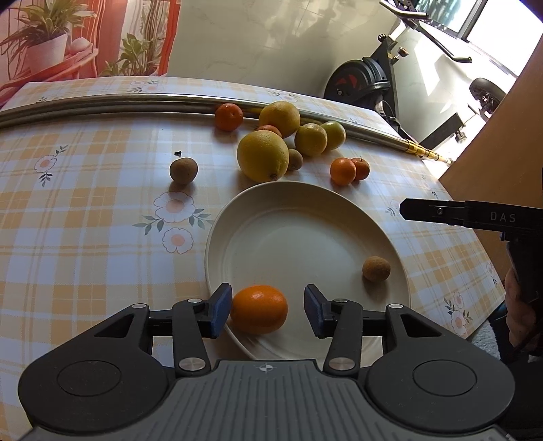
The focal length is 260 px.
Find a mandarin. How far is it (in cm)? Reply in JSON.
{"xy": [259, 308], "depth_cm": 14.8}
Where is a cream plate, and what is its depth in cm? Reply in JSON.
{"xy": [339, 207], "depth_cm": 27.0}
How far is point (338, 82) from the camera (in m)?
1.256
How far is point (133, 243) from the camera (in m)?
0.192
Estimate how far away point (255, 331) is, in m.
0.153
